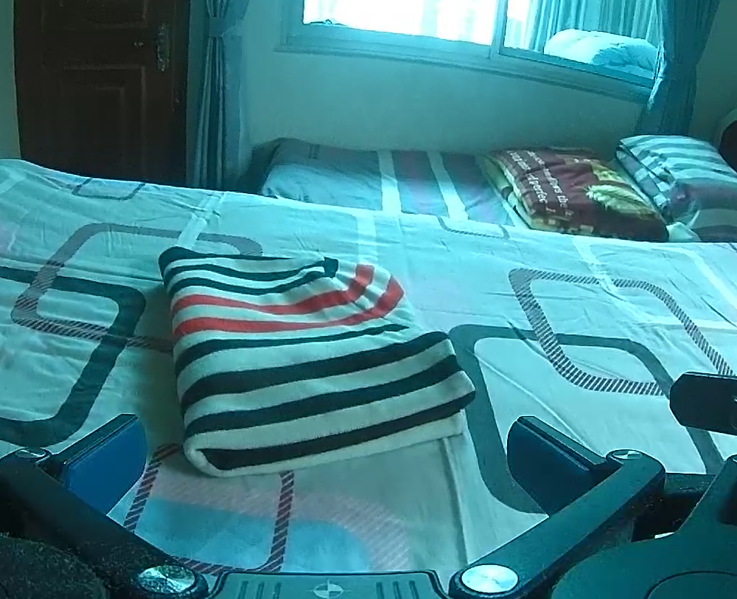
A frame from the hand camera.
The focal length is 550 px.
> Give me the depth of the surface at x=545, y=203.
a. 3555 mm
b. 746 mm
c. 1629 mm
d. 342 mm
c
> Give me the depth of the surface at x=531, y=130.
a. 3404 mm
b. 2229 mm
b
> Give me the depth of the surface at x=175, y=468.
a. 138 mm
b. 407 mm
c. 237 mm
b
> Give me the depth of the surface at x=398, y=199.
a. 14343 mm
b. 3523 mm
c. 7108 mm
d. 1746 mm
d
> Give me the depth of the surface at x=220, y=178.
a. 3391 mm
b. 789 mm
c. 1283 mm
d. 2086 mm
d
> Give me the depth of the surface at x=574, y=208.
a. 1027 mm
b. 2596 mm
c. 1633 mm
c
